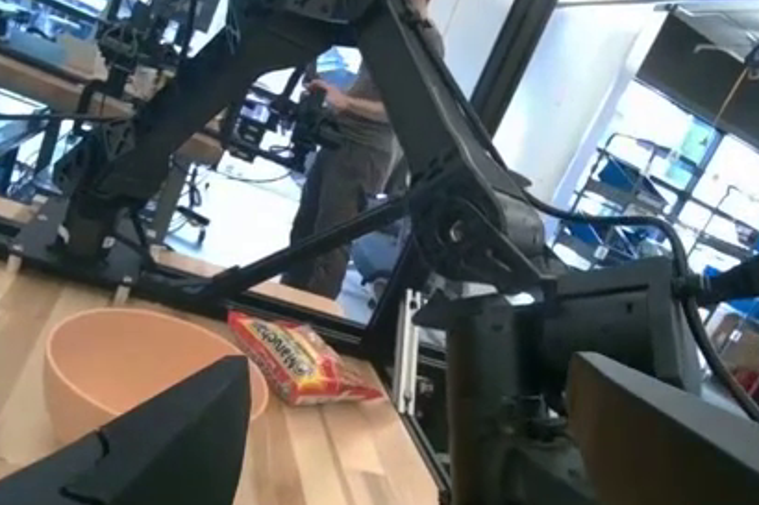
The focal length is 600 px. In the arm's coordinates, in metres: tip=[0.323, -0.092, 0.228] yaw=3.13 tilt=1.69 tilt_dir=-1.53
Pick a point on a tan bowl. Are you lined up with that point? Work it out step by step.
Tan bowl: pixel (121, 352)
Where the gripper would land if it went straight down: below the picture
Offset right in the picture ≈ -0.138 m
Offset up in the picture ≈ 0.319 m
Picture right, in the arm's axes = (cos(yaw), sin(yaw)) = (cos(3.13), sin(3.13)) = (-1.000, 0.012)
Picture up, in the arm's axes = (-sin(yaw), cos(yaw)) = (-0.012, -1.000)
Move = offset right × picture right + offset up × picture up = -0.138 × (-1.000, 0.012) + 0.319 × (-0.012, -1.000) = (0.134, -0.321) m
Target = tip + move = (0.323, -0.092) + (0.134, -0.321) = (0.457, -0.413) m
Length of the move = √(0.134² + (-0.321)²) = 0.348 m
Lined up (within 0.02 m)? 0.348 ≥ 0.02, so no
